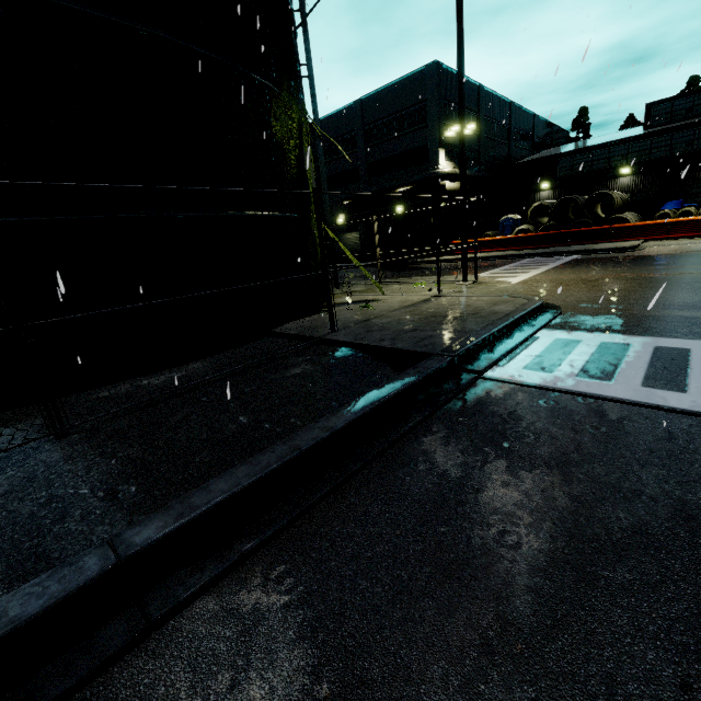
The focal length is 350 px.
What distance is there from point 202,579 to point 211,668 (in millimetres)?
546

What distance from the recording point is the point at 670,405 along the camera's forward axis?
12.7 feet

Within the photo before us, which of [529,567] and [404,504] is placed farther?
[404,504]

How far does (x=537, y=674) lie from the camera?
1.70m

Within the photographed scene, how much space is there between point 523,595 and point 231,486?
2196 millimetres

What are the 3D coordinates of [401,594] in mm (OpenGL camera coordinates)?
(314, -1505, -2164)

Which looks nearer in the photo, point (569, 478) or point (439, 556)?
point (439, 556)

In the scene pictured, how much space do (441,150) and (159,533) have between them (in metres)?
34.0

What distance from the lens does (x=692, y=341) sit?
18.5ft

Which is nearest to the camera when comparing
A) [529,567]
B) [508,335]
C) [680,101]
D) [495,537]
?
[529,567]

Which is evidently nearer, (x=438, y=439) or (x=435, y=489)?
(x=435, y=489)

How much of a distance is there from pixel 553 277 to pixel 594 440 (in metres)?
12.3

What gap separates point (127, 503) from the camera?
342cm

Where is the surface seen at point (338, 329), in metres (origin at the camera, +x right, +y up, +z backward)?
(-0.27, 0.50, -8.16)

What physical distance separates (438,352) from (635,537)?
3.55 m

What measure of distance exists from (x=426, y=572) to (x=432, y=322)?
5975 millimetres

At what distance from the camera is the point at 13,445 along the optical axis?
14.0 feet

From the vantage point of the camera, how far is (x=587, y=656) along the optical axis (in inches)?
68.8

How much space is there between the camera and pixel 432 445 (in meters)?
3.67

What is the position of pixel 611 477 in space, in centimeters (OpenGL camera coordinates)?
(218, -106, -293)

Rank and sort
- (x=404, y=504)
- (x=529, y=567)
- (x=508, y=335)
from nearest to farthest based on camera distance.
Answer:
(x=529, y=567), (x=404, y=504), (x=508, y=335)

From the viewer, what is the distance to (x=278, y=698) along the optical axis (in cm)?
173

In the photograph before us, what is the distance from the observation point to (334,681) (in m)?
1.77
